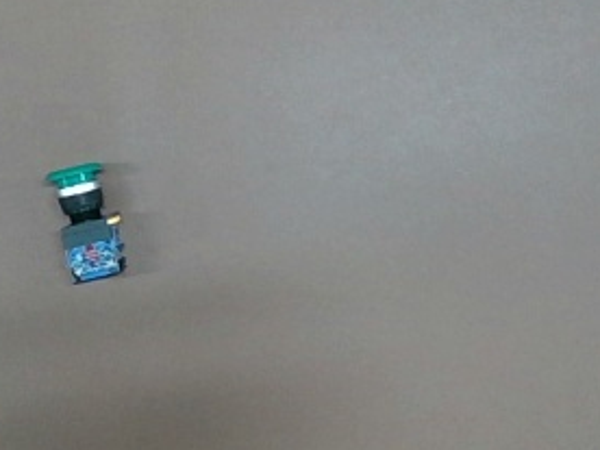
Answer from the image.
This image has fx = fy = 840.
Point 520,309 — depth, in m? 0.603
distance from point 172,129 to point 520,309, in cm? 28.0
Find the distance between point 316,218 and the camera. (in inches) 23.6
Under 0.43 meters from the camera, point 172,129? no
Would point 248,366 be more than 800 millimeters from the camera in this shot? no
